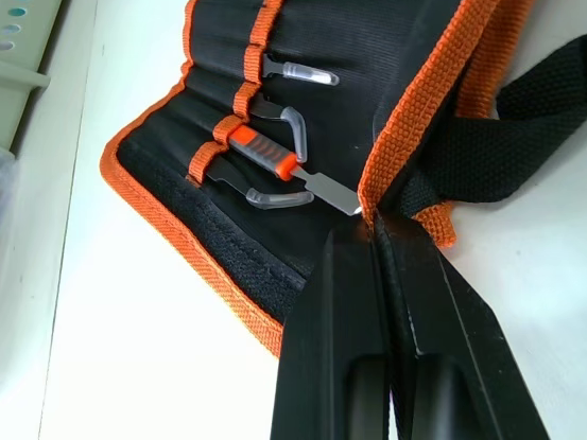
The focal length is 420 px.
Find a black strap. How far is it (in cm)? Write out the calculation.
Location: (521, 133)
Edge pixels: (497, 97), (538, 167)
Size in the image = √((538 - 497)² + (167 - 97)²) = 81 px
True size ≈ 2.0 cm
Distance = focal length · true size / size in the image = 420 · 2.0 / 81 = 10.4 cm
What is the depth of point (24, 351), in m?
0.218
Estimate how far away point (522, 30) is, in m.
0.111
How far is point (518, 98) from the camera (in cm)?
10.1
